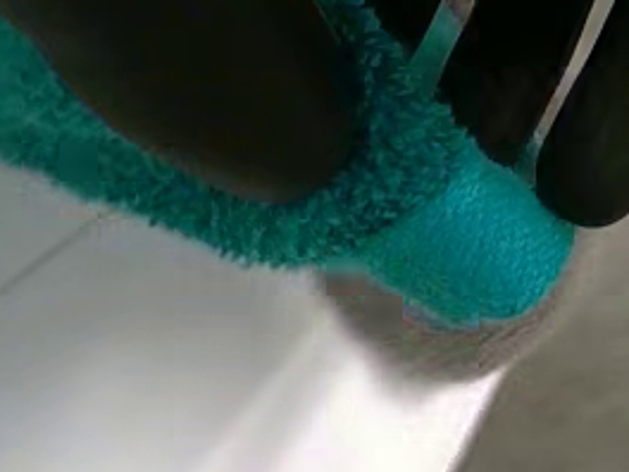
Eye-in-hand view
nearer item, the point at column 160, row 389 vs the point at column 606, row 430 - The point at column 160, row 389.
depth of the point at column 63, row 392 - 205 mm.
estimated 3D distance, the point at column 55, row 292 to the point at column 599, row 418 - 715 mm.
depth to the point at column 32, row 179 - 212 mm.
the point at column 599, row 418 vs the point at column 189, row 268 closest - The point at column 189, row 268.
